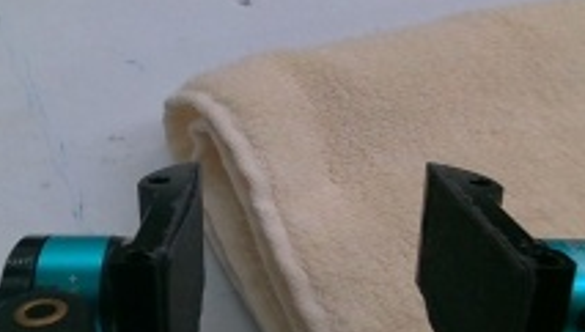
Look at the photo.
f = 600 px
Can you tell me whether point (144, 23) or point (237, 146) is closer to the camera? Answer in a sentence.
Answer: In the comparison between point (144, 23) and point (237, 146), the closer to the camera is point (237, 146).
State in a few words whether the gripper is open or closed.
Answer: It is open
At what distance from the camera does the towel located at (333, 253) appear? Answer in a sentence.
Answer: Relative to the camera, the towel located at (333, 253) sits at a depth of 5.6 in.
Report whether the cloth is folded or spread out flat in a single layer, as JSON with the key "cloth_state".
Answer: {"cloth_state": "folded"}
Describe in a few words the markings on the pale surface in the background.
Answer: Faint scratches and dark scuffs
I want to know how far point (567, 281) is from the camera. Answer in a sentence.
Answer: The distance between the lens and point (567, 281) is 2.9 in.
